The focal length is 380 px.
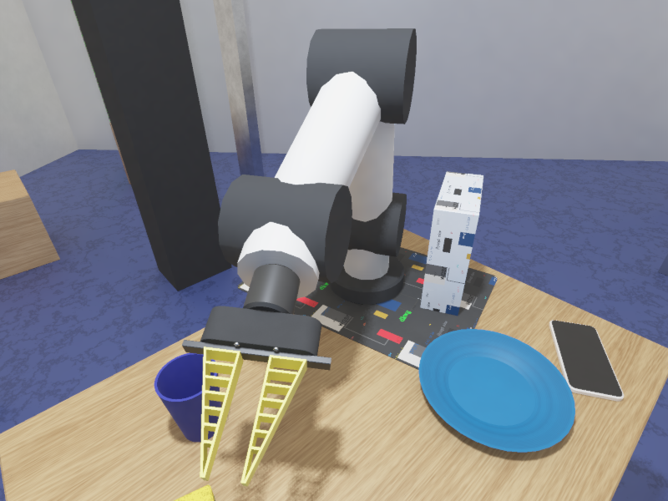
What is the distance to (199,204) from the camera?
67.48 inches

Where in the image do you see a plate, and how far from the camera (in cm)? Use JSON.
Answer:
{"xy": [497, 390], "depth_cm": 51.7}

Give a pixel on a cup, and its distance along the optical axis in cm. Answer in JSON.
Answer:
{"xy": [184, 385], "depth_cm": 47.8}

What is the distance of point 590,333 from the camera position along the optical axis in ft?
1.966

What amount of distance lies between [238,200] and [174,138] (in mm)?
1318

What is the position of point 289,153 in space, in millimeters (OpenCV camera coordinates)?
(-50, -110, 430)

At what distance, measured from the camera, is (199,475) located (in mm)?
435

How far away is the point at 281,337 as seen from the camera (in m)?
0.328

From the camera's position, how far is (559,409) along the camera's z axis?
0.480 m

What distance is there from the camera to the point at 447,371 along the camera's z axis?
0.544m

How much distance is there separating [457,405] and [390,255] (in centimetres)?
25.1

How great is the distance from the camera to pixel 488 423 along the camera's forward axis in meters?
0.476

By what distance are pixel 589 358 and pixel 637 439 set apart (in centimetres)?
11.9

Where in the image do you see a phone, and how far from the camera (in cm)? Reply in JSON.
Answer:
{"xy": [584, 361], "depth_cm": 55.4}

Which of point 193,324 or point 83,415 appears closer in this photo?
point 83,415

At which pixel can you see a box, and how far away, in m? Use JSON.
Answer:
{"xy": [451, 241], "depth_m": 0.580}

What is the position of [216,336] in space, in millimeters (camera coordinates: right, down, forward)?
(-101, 73, 327)

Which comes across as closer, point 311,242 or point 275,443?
point 311,242

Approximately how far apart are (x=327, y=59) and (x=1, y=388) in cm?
166.5

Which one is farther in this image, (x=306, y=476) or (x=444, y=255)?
(x=444, y=255)

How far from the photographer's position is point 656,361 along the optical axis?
22.07 inches
